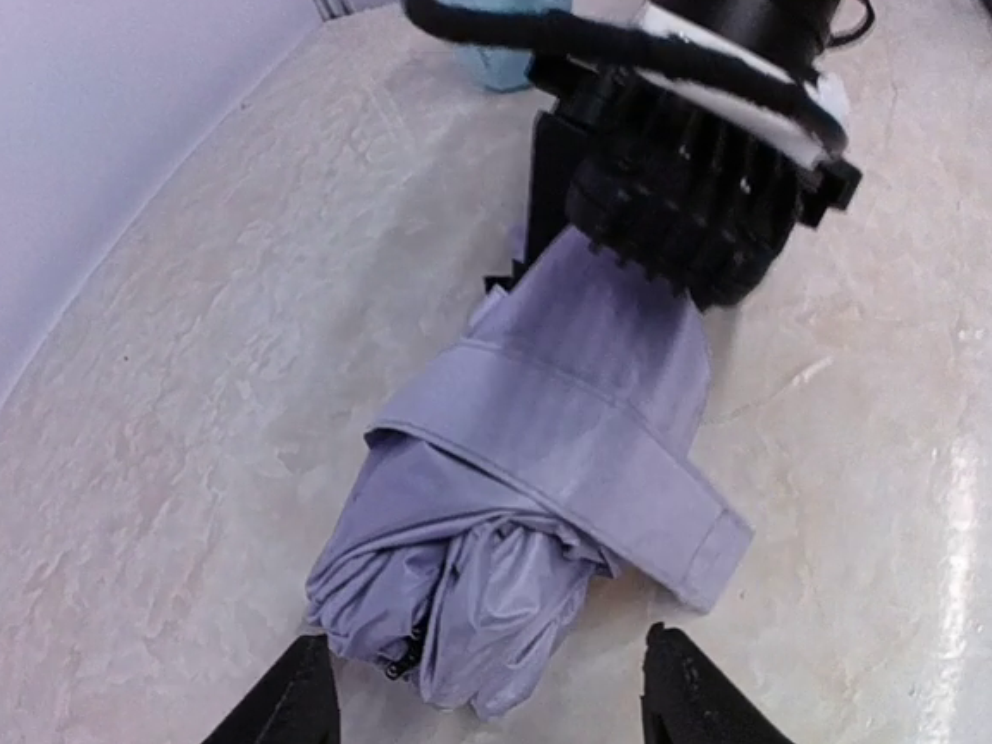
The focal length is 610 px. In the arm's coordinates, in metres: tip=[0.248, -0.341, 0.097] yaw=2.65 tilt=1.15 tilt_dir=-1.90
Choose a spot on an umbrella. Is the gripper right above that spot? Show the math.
Umbrella: at (527, 471)
Where the gripper would land: (594, 705)
Offset right in the picture ~ 0.003 m
Offset up in the picture ~ 0.047 m
Picture right, in the arm's axes = (cos(yaw), sin(yaw)) = (cos(2.65), sin(2.65)) = (-0.882, 0.472)
Picture up, in the arm's axes = (-sin(yaw), cos(yaw)) = (-0.472, -0.882)
Move = offset right * picture right + offset up * picture up = 0.003 * (-0.882, 0.472) + 0.047 * (-0.472, -0.882) = (-0.025, -0.040) m
Goal = tip + move = (0.248, -0.341) + (-0.025, -0.040) = (0.223, -0.381) m
Length of the move = sqrt((-0.025)**2 + (-0.040)**2) = 0.047 m
Lined up (within 0.02 m)? 0.047 >= 0.02, so no
